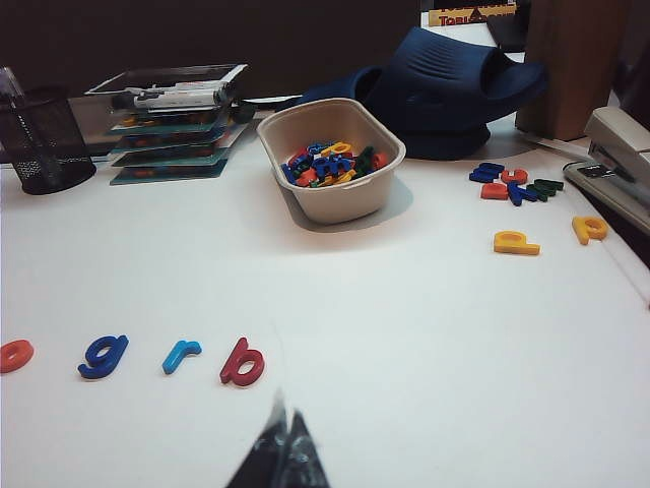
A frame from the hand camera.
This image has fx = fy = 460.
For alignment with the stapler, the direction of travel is right.
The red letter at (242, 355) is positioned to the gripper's left.
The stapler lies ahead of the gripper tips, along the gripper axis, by 12.6 inches.
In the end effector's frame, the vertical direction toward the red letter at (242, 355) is down.
